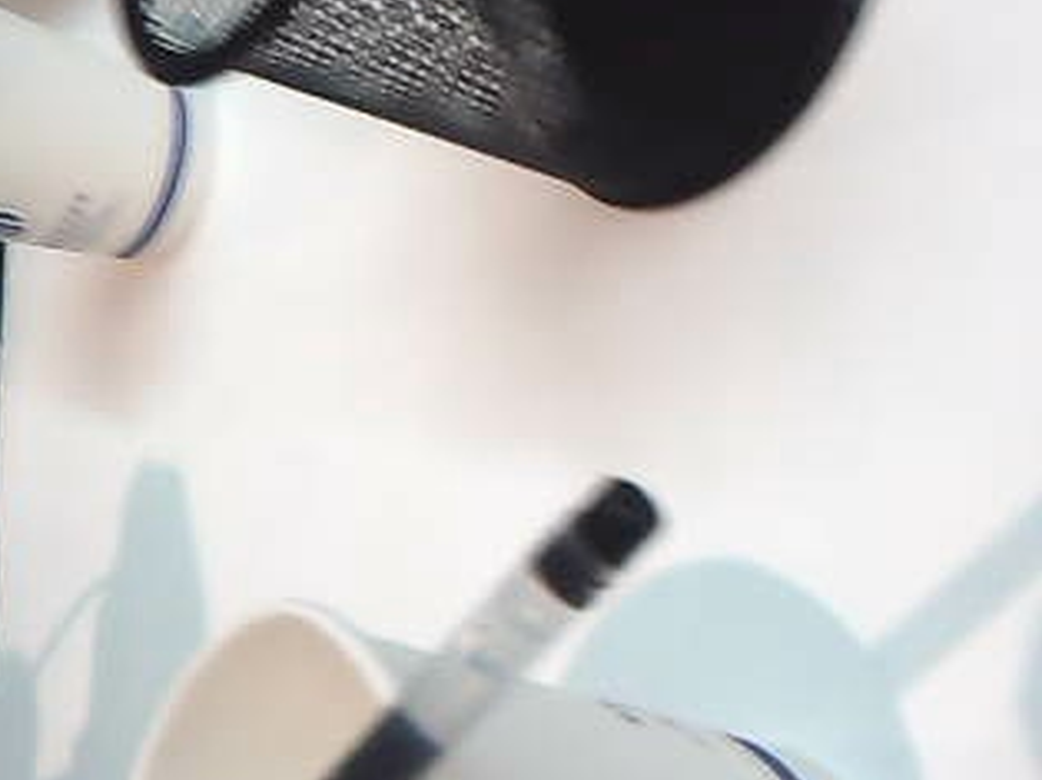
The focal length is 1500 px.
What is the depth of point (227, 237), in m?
0.42
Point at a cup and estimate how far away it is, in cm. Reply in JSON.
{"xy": [4, 131], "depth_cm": 39.8}
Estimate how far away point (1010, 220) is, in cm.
21.3
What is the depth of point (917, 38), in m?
0.23
